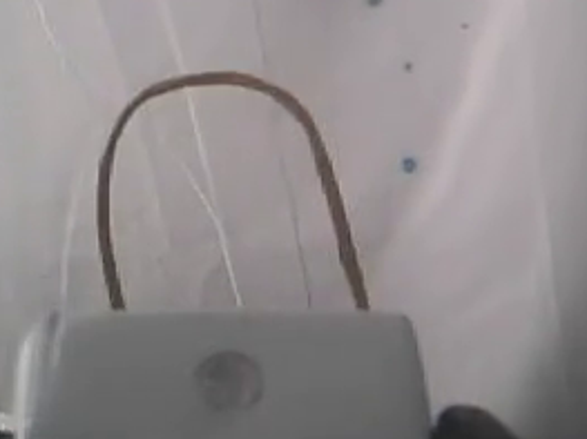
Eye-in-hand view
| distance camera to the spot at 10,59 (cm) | 70.3 |
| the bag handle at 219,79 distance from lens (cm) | 65.9 |
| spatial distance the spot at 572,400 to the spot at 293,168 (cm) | 21.9 |
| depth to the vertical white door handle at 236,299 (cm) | Vertical white door handle not visible |
